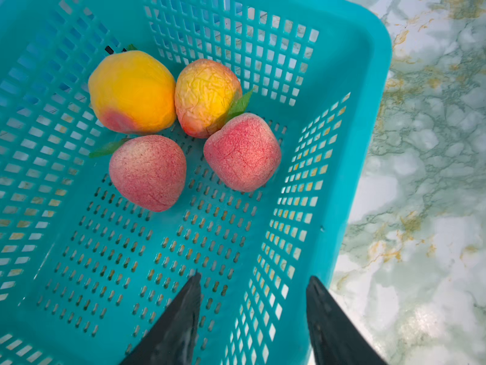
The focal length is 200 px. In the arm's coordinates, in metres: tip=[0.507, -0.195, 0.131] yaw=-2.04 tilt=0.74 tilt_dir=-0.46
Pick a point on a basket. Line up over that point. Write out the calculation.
Basket: at (358, 95)
Where the gripper would land: (250, 257)
Error right in the picture ≈ 0.073 m
Error up in the picture ≈ 0.104 m
Picture right, in the arm's axes = (cos(yaw), sin(yaw)) = (cos(-2.04), sin(-2.04)) = (-0.452, -0.892)
Picture up, in the arm's axes = (-sin(yaw), cos(yaw)) = (0.892, -0.452)
Move = error right × picture right + error up × picture up = 0.073 × (-0.452, -0.892) + 0.104 × (0.892, -0.452) = (0.060, -0.112) m
New position = tip + move = (0.507, -0.195) + (0.060, -0.112) = (0.567, -0.307) m
Length of the move = √(0.060² + (-0.112)²) = 0.127 m
Lined up to begin with (within 0.02 m)? 0.127 ≥ 0.02, so no
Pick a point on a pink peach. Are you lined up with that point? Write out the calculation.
Pink peach: at (147, 172)
Where the gripper would land: (250, 257)
Error right in the picture ≈ -0.087 m
Error up in the picture ≈ 0.069 m
Picture right, in the arm's axes = (cos(yaw), sin(yaw)) = (cos(-2.04), sin(-2.04)) = (-0.452, -0.892)
Picture up, in the arm's axes = (-sin(yaw), cos(yaw)) = (0.892, -0.452)
Move = error right × picture right + error up × picture up = -0.087 × (-0.452, -0.892) + 0.069 × (0.892, -0.452) = (0.101, 0.046) m
New position = tip + move = (0.507, -0.195) + (0.101, 0.046) = (0.608, -0.149) m
Length of the move = √(0.101² + 0.046²) = 0.111 m
Lined up (within 0.02 m)? 0.111 ≥ 0.02, so no
